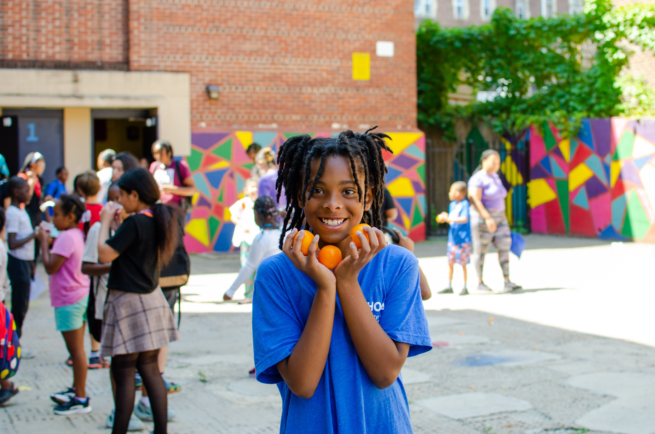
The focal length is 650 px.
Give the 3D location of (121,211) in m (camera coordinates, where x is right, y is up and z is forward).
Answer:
(-1.34, 0.04, 4.21)

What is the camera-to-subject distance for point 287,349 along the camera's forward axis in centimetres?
185

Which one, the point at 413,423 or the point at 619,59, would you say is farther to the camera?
the point at 619,59

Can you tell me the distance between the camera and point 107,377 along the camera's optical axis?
17.9ft

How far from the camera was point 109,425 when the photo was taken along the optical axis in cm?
428

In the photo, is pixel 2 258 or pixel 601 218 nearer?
pixel 2 258

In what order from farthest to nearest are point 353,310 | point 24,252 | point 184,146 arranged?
point 184,146
point 24,252
point 353,310

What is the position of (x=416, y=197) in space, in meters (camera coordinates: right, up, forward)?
(2.10, 0.47, 15.23)

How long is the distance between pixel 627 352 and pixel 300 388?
4.93 meters

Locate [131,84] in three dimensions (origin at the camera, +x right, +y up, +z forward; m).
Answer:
(-4.01, 2.70, 13.23)

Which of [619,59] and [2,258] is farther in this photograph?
[619,59]

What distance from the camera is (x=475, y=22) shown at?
4697cm

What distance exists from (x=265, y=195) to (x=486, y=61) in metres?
14.1

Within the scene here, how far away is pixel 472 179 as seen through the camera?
8.79 meters

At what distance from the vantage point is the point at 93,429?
426 cm

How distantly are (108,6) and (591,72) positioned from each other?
1231cm

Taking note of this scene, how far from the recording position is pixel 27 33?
1272 cm

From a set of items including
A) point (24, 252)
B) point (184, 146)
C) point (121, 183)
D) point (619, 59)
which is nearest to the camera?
point (121, 183)

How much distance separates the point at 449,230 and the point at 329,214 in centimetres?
884

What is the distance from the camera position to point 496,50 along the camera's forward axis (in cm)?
1852

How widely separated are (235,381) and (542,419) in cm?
241

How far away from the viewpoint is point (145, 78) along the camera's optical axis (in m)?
13.3

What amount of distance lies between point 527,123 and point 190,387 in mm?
13619
